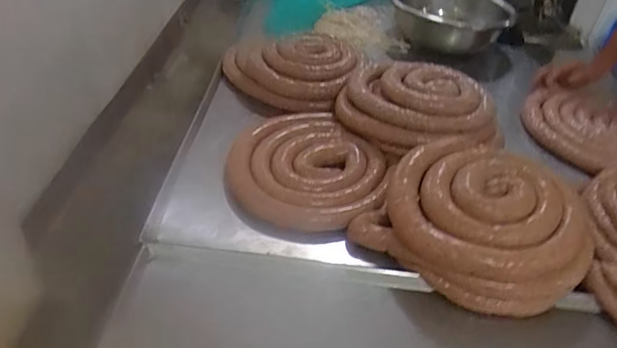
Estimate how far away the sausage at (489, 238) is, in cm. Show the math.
Opposite edges: (391, 227), (591, 228)
Physical size ≈ 29.7 cm
Size in pixels = √((591 - 391)² + (228 - 227)²) = 200 px
Focal length ≈ 490 px
Depth = focal length · physical size / size in pixels = 490 · 29.7 / 200 = 72.8 cm
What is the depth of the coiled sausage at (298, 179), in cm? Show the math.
Opposite edges: (225, 171), (392, 171)
Physical size ≈ 29.6 cm
Size in pixels = 392 - 225 = 167 px
Depth = focal length · physical size / size in pixels = 490 · 29.6 / 167 = 86.9 cm
